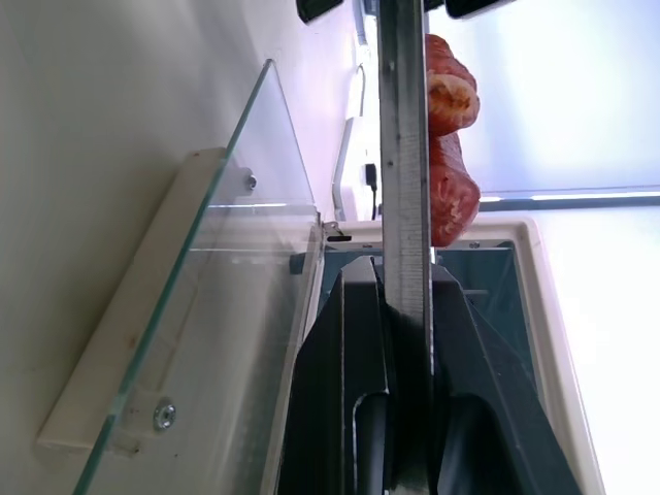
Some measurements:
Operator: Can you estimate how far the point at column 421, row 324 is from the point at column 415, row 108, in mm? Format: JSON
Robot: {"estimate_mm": 35}
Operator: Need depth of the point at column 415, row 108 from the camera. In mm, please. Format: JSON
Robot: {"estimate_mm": 67}
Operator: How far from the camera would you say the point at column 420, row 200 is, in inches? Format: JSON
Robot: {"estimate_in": 2.6}
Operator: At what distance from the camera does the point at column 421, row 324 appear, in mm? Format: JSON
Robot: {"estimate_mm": 65}
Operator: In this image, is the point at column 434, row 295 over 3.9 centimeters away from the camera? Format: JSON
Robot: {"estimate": true}
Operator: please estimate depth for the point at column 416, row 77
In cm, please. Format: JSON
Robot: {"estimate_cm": 6.6}
